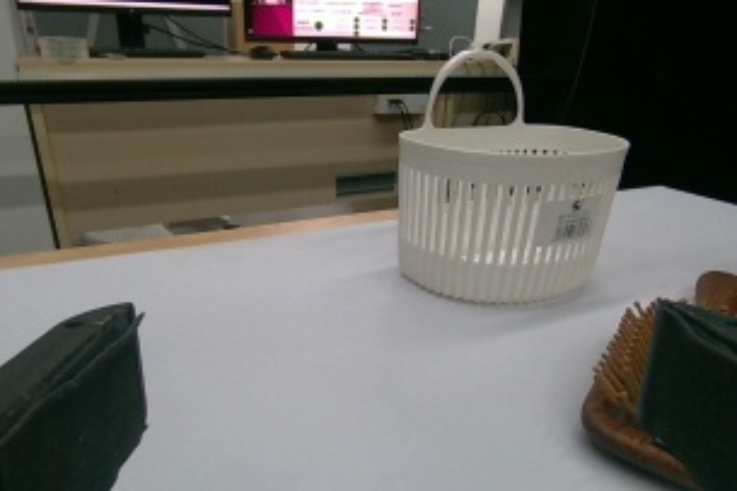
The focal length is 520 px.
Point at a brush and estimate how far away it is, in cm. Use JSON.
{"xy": [612, 426], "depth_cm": 21.5}
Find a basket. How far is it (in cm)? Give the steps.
Position in the image: (506, 187)
Edge pixels: (400, 153), (606, 213)
Size in pixels = sqrt((606 - 400)**2 + (213 - 153)**2) = 215 px
Actual size ~ 14.0 cm
Distance from the camera = focal length * actual size / size in pixels = 520 * 14.0 / 215 = 33.9 cm
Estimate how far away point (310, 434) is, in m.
0.23
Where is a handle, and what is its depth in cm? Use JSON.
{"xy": [467, 54], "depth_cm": 37.5}
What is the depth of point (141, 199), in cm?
141.7
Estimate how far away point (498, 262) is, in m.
0.33
